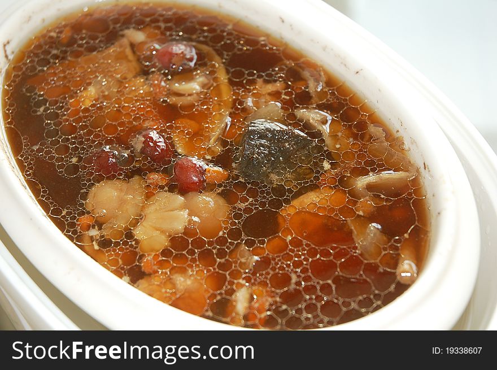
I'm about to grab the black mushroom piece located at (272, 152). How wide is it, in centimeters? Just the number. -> 2.8
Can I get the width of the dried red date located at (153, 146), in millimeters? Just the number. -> 12
